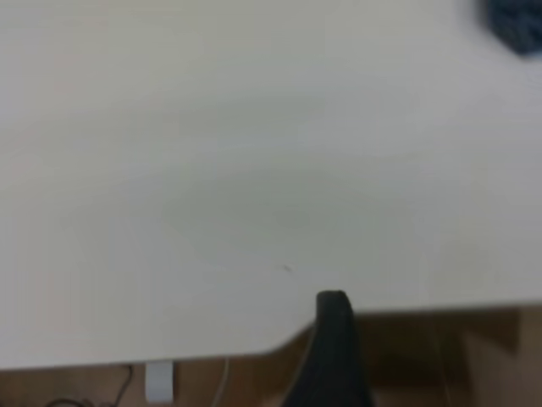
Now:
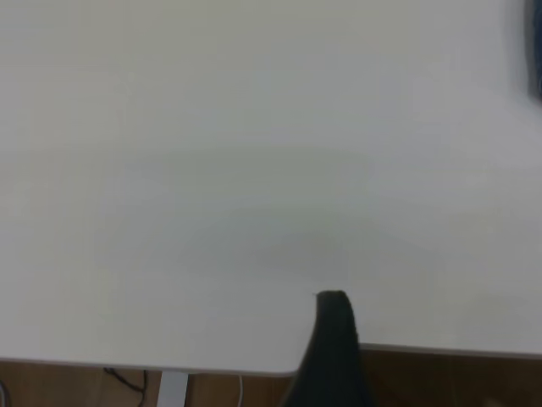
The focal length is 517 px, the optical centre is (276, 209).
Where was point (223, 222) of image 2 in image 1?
[175, 203]
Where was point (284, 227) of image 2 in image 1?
[239, 202]
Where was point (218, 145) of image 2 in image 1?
[160, 120]
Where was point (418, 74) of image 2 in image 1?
[363, 23]
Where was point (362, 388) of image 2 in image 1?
on the gripper
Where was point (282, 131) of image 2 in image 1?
[226, 98]
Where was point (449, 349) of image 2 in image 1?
[415, 307]
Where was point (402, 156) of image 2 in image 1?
[354, 114]
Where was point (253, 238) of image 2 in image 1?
[209, 217]
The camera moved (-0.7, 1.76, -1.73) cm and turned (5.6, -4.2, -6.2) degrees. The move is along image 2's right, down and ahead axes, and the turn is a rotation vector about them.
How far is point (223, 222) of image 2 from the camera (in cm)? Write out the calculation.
Match in image 1: (175, 203)
Lens distortion: small
With the camera's turn undone = (175, 203) rotated by (-5.6, 4.2, 6.2) degrees = (212, 245)
Parallax in y = 245 - 222 = 23 px
Pixels from centre = 245 - 209 = 36 px
Depth = (focal length * move down - pixels from centre * move ahead) / parallax = (517 * 1.76 - 36 * (-1.73)) / 23 = (909.92 - (-62.28)) / 23 = 972.2 / 23 = 42.3 cm
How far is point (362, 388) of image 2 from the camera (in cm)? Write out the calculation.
Match in image 1: it moves with the camera, so can't triangulate
Depth: about 8.7 cm
